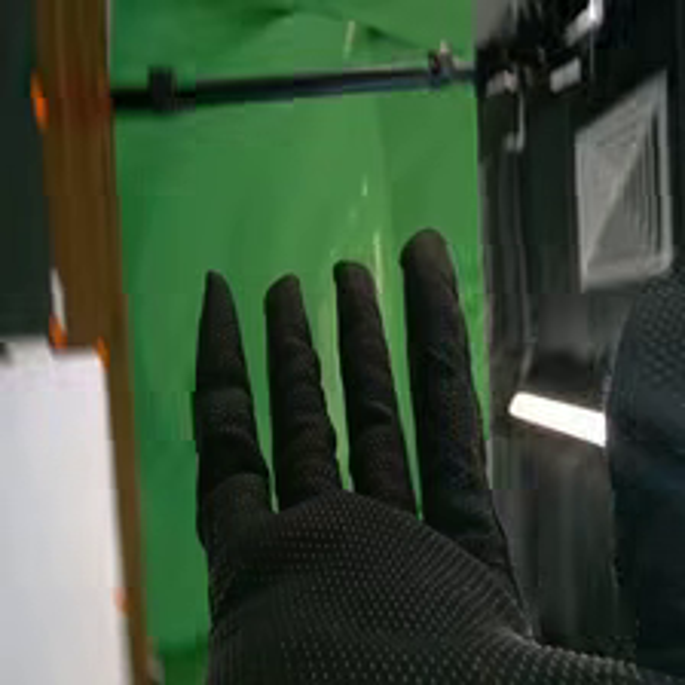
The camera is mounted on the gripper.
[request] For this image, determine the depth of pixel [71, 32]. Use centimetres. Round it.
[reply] About 36 centimetres
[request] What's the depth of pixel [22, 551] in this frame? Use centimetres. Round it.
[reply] About 26 centimetres
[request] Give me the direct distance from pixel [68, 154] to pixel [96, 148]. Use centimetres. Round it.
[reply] About 6 centimetres
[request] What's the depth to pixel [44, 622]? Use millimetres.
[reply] About 273 millimetres
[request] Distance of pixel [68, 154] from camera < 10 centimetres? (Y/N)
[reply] N
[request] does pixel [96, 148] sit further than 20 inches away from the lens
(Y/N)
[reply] N
